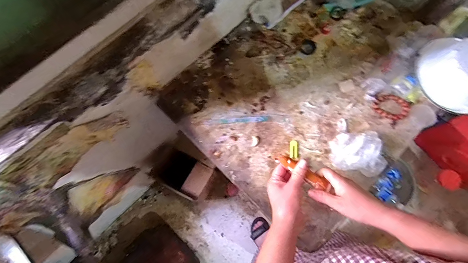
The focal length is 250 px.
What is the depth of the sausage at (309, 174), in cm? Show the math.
Edge pixels: (276, 156), (330, 190)
Physical size: about 11.5 cm
Size in the image = sqrt((330 - 276)^2 + (190 - 156)^2) = 64 px
Depth = focal length * physical size / size in the image = 250 * 11.5 / 64 = 44.9 cm
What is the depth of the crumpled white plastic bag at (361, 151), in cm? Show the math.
Edge pixels: (329, 158), (385, 158)
Physical size: about 13.4 cm
Size in the image = 385 - 329 = 56 px
Depth = focal length * physical size / size in the image = 250 * 13.4 / 56 = 59.8 cm
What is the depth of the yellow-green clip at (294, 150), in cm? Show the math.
Edge pixels: (294, 139), (293, 159)
Physical size: about 4.8 cm
Size in the image = sqrt((294 - 293)^2 + (159 - 139)^2) = 20 px
Depth = focal length * physical size / size in the image = 250 * 4.8 / 20 = 60.0 cm
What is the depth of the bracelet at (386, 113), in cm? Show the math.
Edge pixels: (373, 101), (408, 114)
Physical size: about 9.5 cm
Size in the image = sqrt((408 - 373)^2 + (114 - 101)^2) = 37 px
Depth = focal length * physical size / size in the image = 250 * 9.5 / 37 = 64.2 cm
